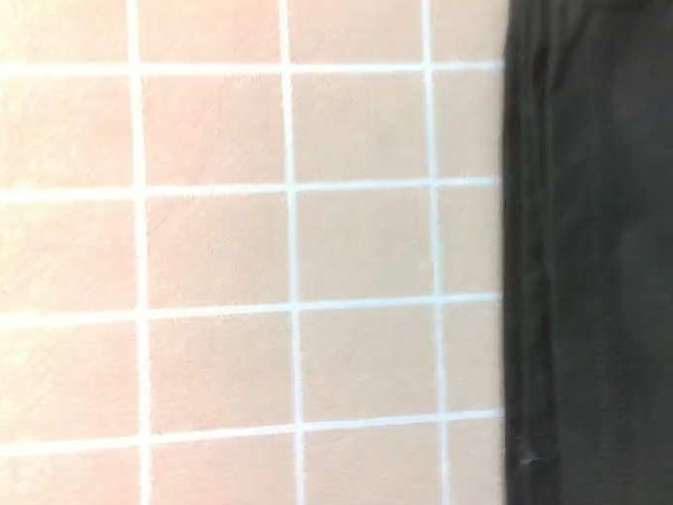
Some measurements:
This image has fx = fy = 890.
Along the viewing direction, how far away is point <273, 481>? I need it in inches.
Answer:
11.6 inches, roughly.
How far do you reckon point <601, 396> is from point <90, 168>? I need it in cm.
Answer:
About 18.5 centimeters apart.
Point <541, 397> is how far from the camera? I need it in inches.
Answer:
11.6 inches or so.
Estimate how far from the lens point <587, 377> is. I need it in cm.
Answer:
It's about 29.6 centimeters away.
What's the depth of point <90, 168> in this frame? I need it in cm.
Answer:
About 30.2 centimeters.
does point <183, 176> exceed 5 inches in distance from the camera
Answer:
Yep
